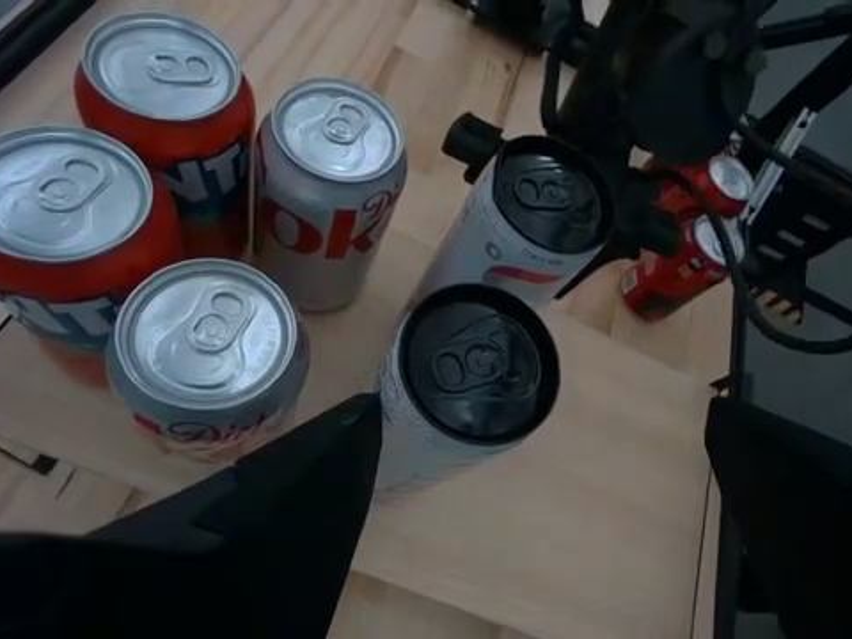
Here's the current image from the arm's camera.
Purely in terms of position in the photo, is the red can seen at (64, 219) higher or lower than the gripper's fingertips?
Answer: higher
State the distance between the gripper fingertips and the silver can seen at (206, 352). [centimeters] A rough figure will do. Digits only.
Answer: 12
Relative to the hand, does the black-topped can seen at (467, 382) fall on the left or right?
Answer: left
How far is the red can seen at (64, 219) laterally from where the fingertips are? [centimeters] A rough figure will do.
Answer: left: 15
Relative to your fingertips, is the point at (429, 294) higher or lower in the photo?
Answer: higher
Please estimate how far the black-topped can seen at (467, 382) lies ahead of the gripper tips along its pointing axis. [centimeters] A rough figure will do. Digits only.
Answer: 6
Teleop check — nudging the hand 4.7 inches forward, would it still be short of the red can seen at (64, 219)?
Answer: no
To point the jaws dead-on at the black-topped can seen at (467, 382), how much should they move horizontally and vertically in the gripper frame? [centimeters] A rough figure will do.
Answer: left: 2, then down: 2
